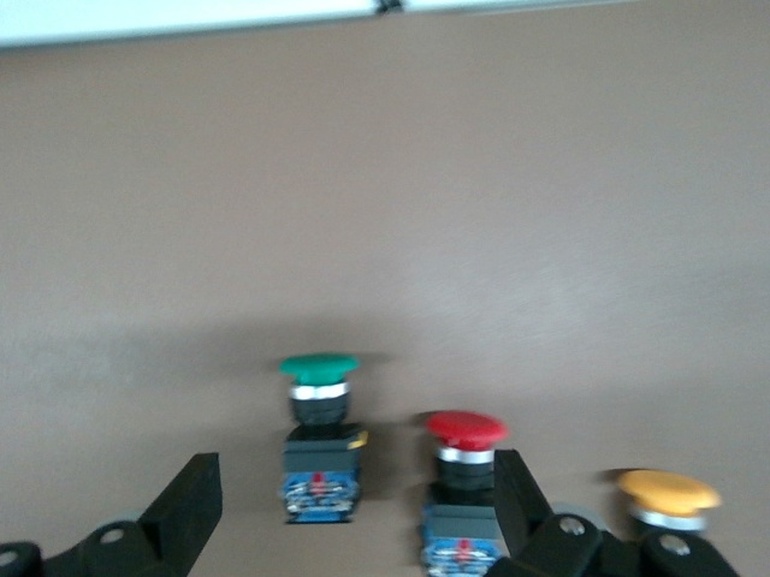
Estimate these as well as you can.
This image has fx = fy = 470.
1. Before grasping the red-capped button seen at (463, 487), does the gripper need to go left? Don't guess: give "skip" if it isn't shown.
no
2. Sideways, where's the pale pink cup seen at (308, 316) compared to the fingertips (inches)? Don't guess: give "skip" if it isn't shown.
skip
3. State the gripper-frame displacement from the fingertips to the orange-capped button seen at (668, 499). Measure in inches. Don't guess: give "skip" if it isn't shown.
5.6 inches to the right, 1.7 inches down, 1.8 inches forward
